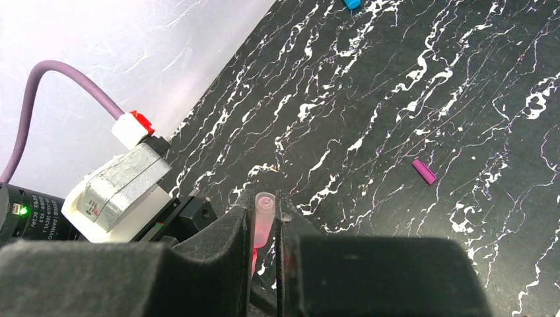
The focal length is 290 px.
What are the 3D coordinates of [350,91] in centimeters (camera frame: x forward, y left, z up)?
(52.5, -12.8, 12.9)

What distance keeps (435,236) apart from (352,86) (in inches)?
11.31

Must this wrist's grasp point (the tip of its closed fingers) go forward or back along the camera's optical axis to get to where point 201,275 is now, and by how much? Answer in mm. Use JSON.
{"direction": "back", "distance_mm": 101}

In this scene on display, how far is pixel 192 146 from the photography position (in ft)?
2.083

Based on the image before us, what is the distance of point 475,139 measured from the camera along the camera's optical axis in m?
0.416

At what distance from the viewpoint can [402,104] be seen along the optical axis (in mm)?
478

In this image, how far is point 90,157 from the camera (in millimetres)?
610

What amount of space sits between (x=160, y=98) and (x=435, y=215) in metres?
0.596

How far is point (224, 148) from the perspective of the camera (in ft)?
1.953

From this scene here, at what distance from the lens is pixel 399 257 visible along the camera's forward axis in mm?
33

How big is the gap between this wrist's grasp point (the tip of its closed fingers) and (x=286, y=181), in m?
0.365

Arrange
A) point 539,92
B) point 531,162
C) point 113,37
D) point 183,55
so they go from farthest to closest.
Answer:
point 183,55 → point 113,37 → point 539,92 → point 531,162

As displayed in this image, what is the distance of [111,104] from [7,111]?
0.457 metres

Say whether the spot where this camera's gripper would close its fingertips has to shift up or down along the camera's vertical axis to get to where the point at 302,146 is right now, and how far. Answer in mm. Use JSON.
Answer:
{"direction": "up", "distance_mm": 45}

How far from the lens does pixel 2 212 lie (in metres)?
0.173

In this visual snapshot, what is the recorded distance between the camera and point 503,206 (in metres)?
0.376

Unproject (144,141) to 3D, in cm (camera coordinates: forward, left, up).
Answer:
(18.0, 8.6, 1.2)

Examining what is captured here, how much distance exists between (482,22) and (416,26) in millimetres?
101

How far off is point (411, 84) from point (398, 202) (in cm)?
20.5

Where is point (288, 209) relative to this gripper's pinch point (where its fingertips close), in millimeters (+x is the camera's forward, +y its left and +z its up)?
(-39, -11, -1)

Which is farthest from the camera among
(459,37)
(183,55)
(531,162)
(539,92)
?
(183,55)

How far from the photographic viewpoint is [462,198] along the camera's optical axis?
397mm

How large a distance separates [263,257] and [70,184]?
0.457 meters

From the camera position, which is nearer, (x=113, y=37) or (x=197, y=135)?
(x=113, y=37)

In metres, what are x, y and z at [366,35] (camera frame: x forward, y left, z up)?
(0.553, -0.168, 0.244)

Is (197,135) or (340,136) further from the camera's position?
(197,135)

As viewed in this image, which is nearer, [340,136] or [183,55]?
[340,136]
